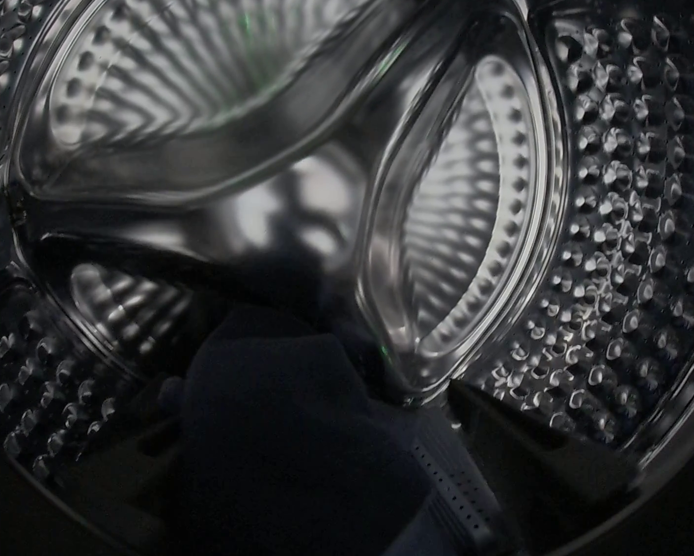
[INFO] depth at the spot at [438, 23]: 11.3 cm
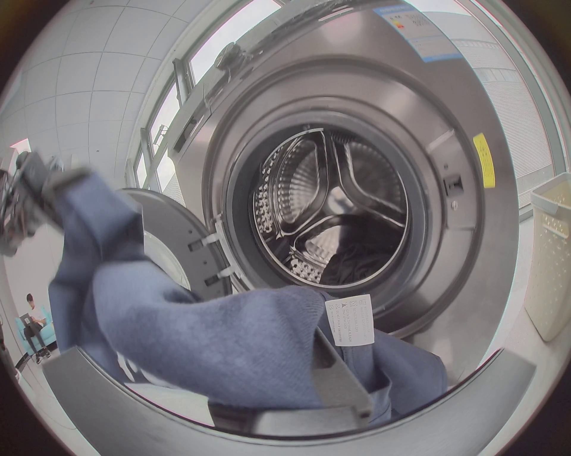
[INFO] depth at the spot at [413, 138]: 12.1 cm
